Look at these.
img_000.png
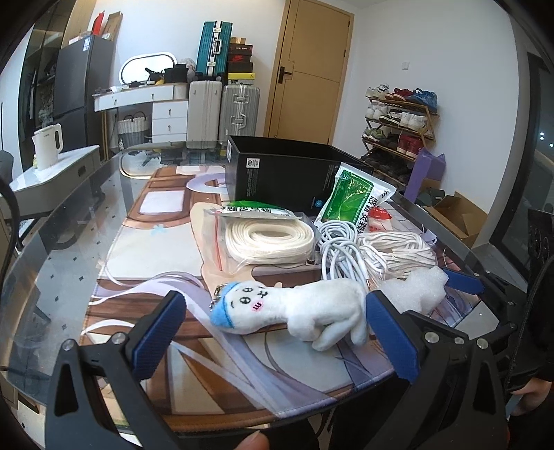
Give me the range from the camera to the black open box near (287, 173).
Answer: 219 millimeters.
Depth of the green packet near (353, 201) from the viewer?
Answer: 221 millimeters.
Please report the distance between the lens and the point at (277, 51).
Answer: 1766 millimeters.
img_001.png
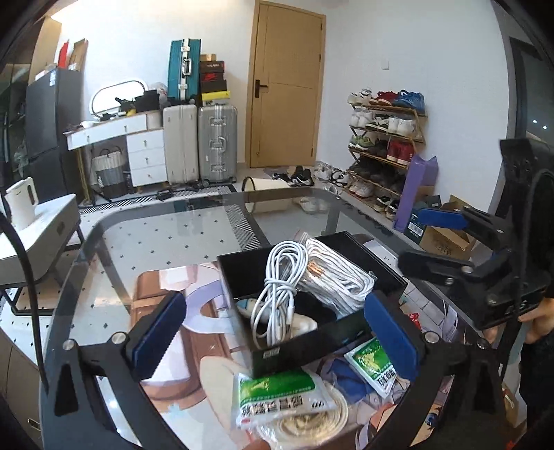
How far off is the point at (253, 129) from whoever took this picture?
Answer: 2208 millimeters.
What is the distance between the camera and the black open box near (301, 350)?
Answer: 156 millimeters.
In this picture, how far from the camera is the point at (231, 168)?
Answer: 1855 millimeters.
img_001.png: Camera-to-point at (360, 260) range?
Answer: 255 millimeters.
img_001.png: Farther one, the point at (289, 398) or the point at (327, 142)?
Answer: The point at (327, 142).
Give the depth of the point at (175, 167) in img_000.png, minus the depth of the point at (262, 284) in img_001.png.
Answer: 94 millimeters.
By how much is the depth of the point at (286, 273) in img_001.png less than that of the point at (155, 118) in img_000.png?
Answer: 1307 millimeters.
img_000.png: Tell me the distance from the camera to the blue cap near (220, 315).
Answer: 108 millimeters.
